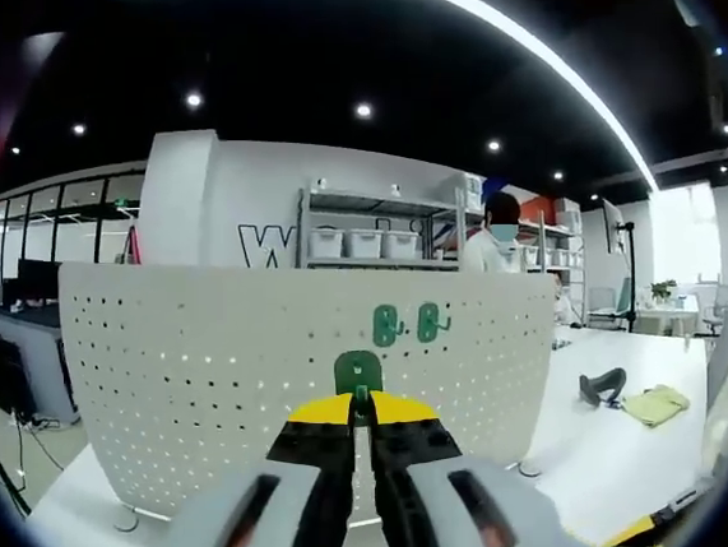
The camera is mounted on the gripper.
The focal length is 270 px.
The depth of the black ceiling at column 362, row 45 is 65 inches.
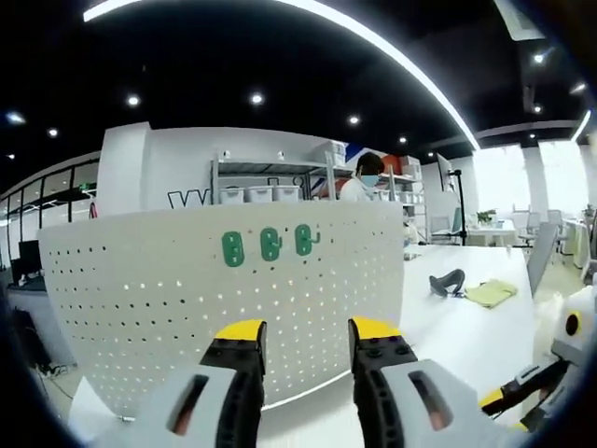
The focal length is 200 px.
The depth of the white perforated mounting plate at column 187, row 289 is 8 inches.
